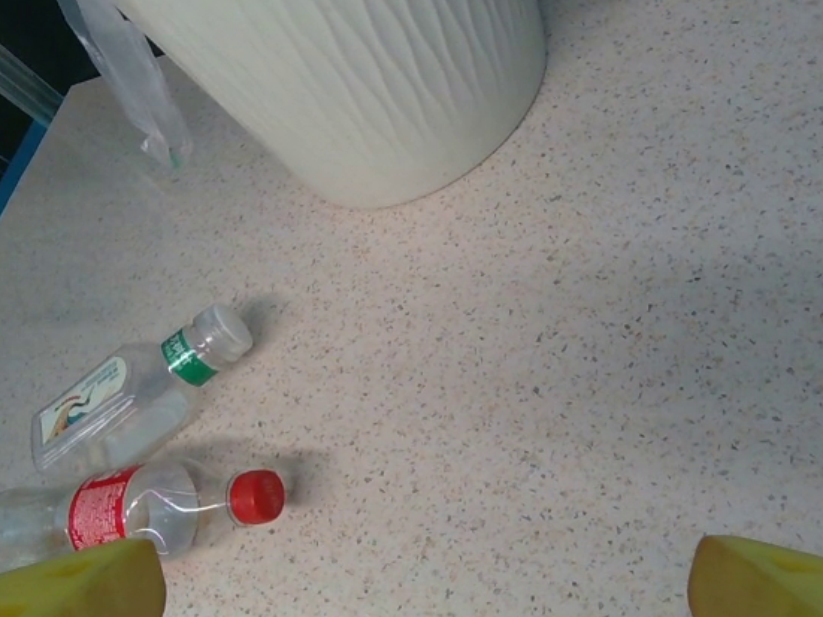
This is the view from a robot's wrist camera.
Would it be wrong to deny that the red cap located at (256, 493) is to the right of the white-capped bottle located at (130, 405), from the camera's perspective?
yes
When adding a border on one side to centre the red cap located at (256, 493), which side gets the border, left or right?
left
